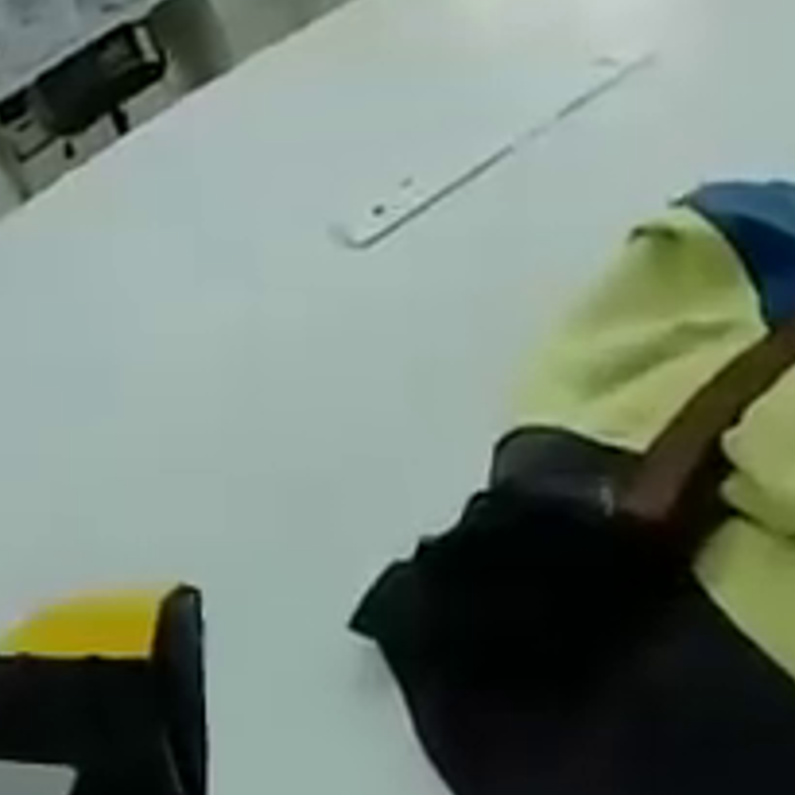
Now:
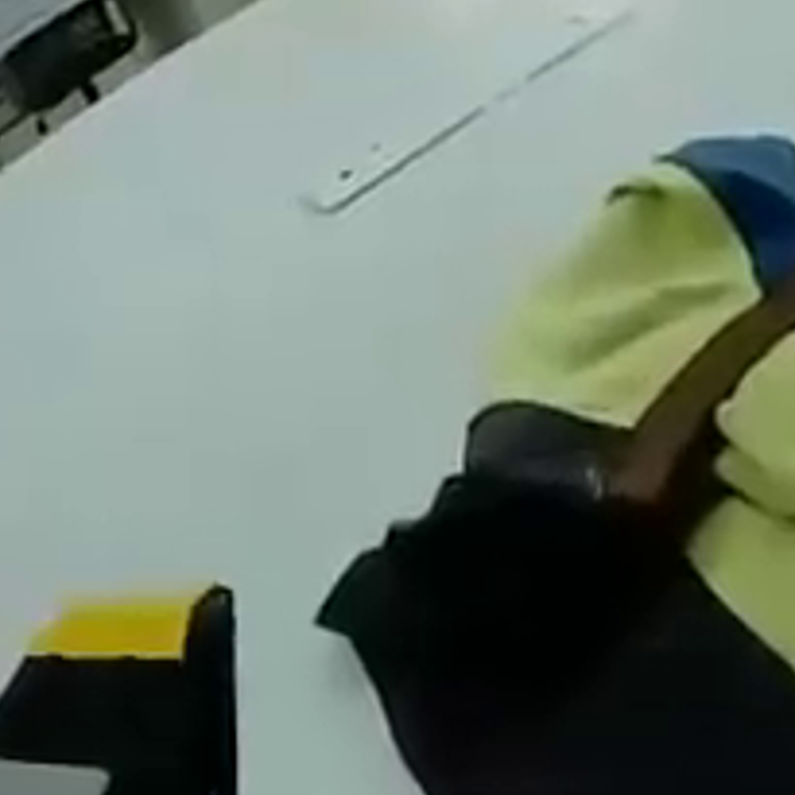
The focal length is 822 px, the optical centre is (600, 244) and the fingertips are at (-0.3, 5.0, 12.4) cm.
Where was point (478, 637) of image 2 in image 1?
[499, 643]
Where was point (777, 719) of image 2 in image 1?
[774, 721]
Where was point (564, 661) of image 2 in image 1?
[577, 665]
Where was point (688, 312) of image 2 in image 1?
[698, 346]
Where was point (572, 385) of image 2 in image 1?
[590, 412]
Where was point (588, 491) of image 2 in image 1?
[600, 507]
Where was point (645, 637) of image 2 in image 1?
[653, 645]
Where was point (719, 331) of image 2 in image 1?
[726, 364]
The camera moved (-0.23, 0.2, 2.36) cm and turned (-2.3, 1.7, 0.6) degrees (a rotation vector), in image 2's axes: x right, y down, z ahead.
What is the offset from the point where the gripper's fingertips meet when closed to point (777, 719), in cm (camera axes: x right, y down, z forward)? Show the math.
Match in image 1: (774, 721)
Lens distortion: too large to triangulate
Estimated depth ~ 20.3 cm
Right of the camera ~ 5.1 cm
Down from the camera ~ 13.6 cm
From the fingertips = (right, down, depth) - fingertips = (5.1, 13.6, 20.3) - (-0.3, 5.0, 12.4) = (5.4, 8.6, 7.9) cm
If I closed now, would that point be between the fingertips? no
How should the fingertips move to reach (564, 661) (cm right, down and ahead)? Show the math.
Match in image 1: (577, 665)
Lens distortion: too large to triangulate
Estimated depth ~ 23.3 cm
Right of the camera ~ -1.1 cm
Down from the camera ~ 13.0 cm
From the fingertips = (right, down, depth) - fingertips = (-1.1, 13.0, 23.3) - (-0.3, 5.0, 12.4) = (-0.8, 8.0, 10.9) cm
If I closed now, would that point be between the fingertips? no
